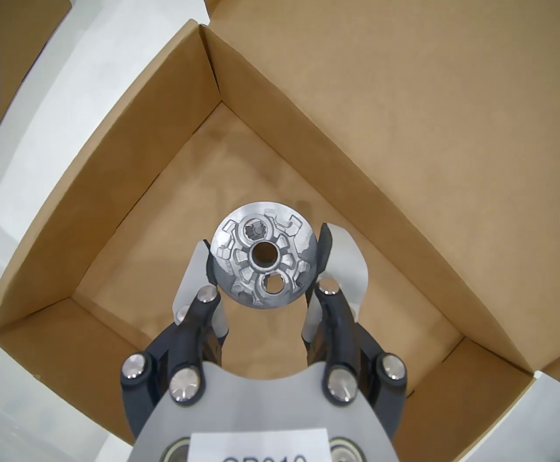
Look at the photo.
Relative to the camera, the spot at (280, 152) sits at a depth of 16 centimeters.
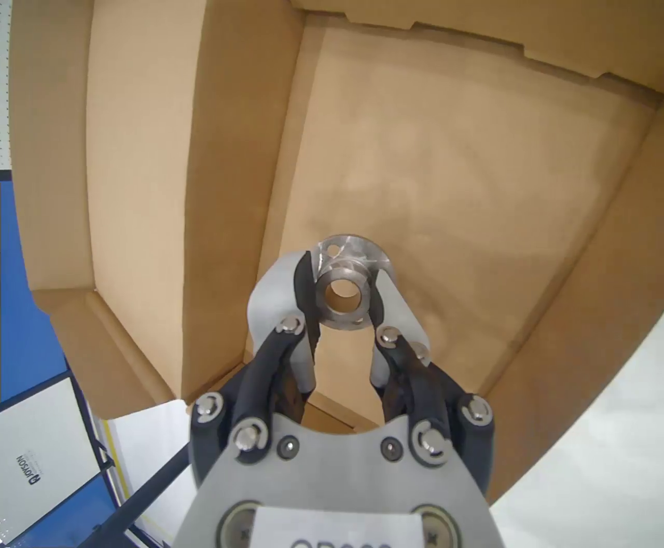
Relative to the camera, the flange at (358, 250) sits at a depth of 13 centimeters.
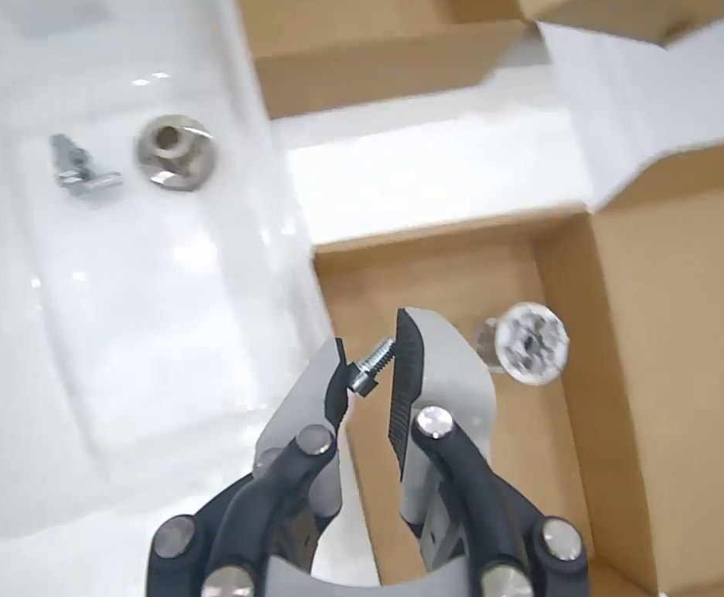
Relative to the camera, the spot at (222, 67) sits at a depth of 30 centimeters.
